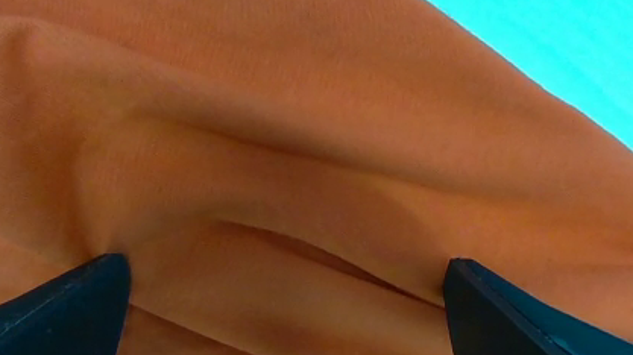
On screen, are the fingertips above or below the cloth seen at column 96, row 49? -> Below
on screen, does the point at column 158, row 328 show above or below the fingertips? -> Below
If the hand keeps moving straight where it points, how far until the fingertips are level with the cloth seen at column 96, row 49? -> 2.7 cm
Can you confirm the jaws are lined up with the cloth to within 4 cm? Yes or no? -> No
